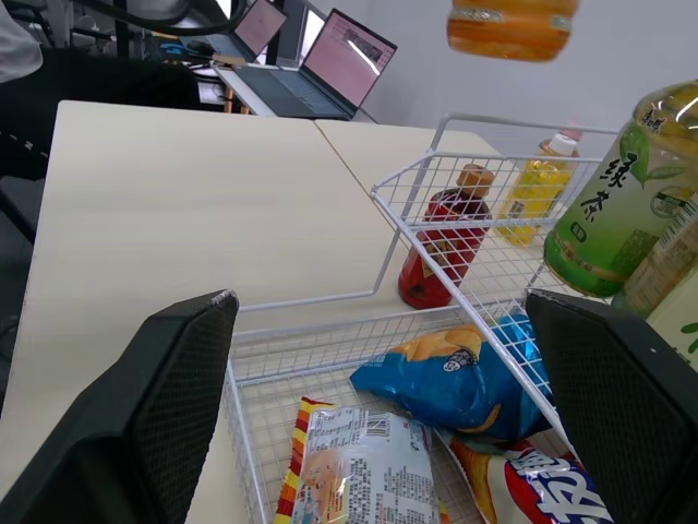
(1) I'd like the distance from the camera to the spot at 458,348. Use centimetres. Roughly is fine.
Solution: About 28 centimetres from the camera.
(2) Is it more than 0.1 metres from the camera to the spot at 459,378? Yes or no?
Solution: Yes.
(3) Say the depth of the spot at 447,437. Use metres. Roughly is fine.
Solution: About 0.30 metres from the camera.
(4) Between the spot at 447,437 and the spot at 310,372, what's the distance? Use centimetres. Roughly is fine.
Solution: About 12 centimetres, straight-line.
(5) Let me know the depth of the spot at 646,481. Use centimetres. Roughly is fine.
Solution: Maybe 6 centimetres.
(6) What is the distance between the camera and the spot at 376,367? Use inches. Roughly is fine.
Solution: About 13 inches.
